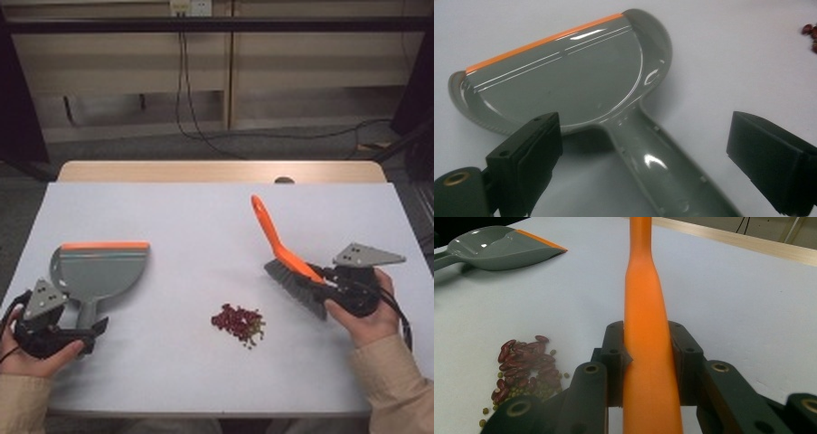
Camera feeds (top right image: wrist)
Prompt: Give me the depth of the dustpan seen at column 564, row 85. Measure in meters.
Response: 0.177 meters

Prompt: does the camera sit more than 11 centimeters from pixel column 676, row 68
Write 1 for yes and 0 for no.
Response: 1

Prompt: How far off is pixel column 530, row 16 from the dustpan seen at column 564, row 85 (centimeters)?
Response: 14.0 centimeters

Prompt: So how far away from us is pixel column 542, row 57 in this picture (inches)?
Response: 7.7 inches

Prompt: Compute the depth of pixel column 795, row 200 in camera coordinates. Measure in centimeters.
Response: 6.1 centimeters

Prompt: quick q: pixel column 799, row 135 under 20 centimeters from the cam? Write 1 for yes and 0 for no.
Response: 1

